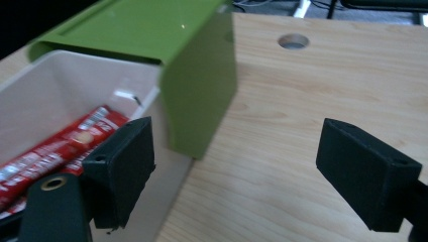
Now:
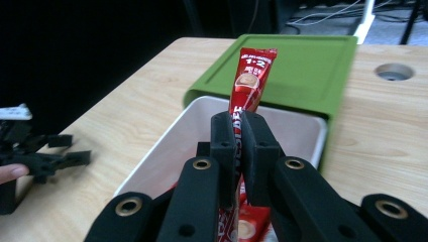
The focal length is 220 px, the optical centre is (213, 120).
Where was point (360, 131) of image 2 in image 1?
[252, 96]
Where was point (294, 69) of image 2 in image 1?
[158, 20]
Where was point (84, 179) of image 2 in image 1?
out of view
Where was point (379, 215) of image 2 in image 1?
on the gripper
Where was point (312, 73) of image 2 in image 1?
[173, 23]
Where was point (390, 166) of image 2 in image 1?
[270, 128]
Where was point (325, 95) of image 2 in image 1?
[171, 43]
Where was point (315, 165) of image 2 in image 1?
[140, 116]
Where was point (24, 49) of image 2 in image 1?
out of view
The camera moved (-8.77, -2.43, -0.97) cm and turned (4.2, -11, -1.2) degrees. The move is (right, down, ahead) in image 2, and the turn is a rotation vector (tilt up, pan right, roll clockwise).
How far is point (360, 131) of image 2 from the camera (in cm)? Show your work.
Same point in image 1: (252, 96)
Lens distortion: small
With the camera's turn undone = (252, 96) rotated by (-4.2, 11, 1.2) degrees = (298, 113)
Parallax in x = 298 − 360 = -62 px
Pixels from centre = 298 − 213 = 85 px
Depth = (focal length × move right − pixels from centre × move ahead) ÷ parallax = (220 × (-8.77) − 85 × (-0.97)) ÷ (-62) = (-1929.4 − (-82.45)) ÷ (-62) = -1846.95 ÷ (-62) = 29.8 cm
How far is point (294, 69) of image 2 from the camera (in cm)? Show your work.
Same point in image 1: (158, 20)
Lens distortion: small
With the camera's turn undone = (158, 20) rotated by (-4.2, 11, 1.2) degrees = (204, 41)
Parallax in x = 204 − 294 = -90 px
Pixels from centre = 204 − 213 = -9 px
Depth = (focal length × move right − pixels from centre × move ahead) ÷ parallax = (220 × (-8.77) − (-9) × (-0.97)) ÷ (-90) = (-1929.4 − 8.73) ÷ (-90) = -1938.13 ÷ (-90) = 21.5 cm
